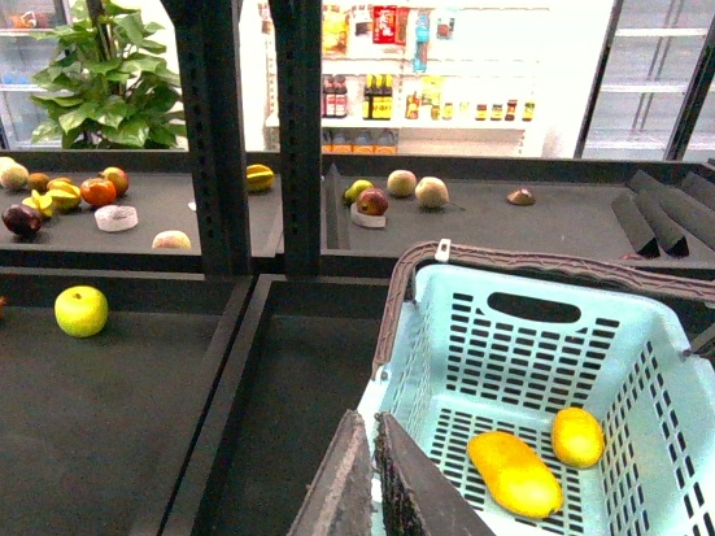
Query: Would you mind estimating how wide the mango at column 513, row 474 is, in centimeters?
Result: 7 cm.
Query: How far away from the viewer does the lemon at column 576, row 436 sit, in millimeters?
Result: 605 mm.
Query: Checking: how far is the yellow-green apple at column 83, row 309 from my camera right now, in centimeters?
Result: 84 cm.
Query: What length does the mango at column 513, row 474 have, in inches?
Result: 4 in.
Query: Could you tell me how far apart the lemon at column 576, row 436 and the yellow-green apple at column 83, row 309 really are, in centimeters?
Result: 74 cm.
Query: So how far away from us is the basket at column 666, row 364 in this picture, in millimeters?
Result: 518 mm.
